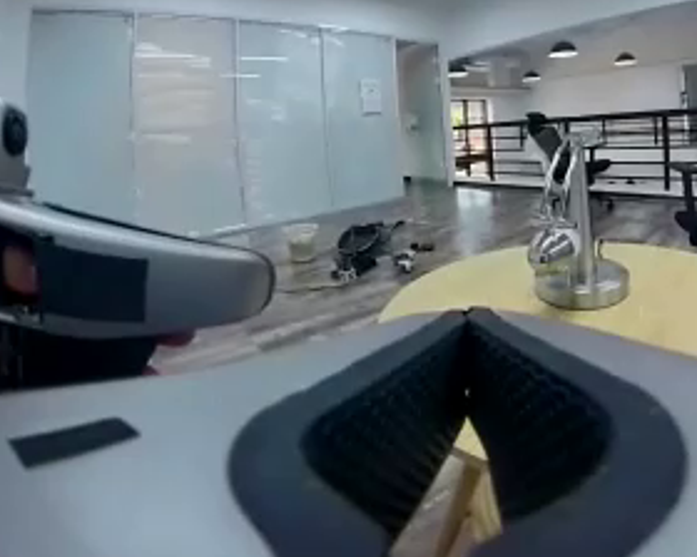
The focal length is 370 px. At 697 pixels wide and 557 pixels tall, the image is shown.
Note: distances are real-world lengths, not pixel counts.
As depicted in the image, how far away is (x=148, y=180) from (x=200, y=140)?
2.277 ft

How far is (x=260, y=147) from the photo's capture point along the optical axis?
433.2cm

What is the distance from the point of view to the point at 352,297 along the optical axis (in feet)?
7.976

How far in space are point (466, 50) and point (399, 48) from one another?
105.6 centimetres

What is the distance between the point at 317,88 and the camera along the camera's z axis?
14.362 feet

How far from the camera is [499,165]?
5.350 m

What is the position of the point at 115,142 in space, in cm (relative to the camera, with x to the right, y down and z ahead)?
(-247.6, -118.1, 368.7)

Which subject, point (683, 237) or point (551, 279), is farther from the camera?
point (683, 237)

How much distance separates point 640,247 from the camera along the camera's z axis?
61.3cm

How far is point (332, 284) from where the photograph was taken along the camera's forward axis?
2681mm

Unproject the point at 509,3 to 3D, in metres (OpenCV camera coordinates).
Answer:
(2.002, -3.550, 3.703)

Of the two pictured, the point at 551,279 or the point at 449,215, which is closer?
the point at 551,279

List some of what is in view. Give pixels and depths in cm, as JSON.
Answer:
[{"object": "lamp", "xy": [573, 234], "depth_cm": 44.3}]

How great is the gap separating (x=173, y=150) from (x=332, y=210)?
2.026 meters

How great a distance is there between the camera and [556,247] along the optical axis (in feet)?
1.395

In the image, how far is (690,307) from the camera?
1.313 ft

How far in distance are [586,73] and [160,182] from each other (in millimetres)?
6414

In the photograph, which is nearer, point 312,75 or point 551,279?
point 551,279
